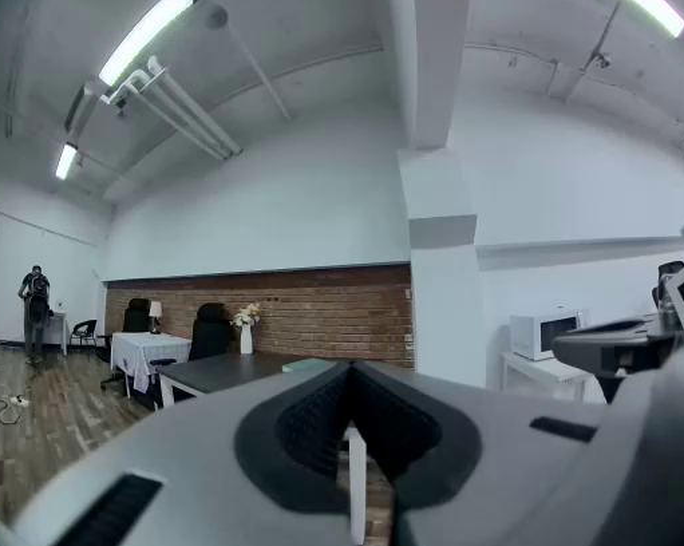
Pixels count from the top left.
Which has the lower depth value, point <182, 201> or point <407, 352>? point <407, 352>
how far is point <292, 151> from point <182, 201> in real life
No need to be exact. roughly 5ft
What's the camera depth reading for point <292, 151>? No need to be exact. roughly 6ft
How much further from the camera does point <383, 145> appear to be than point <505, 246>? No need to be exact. roughly 1ft
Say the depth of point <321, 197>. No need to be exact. roughly 5ft
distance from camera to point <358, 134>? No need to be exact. roughly 5ft
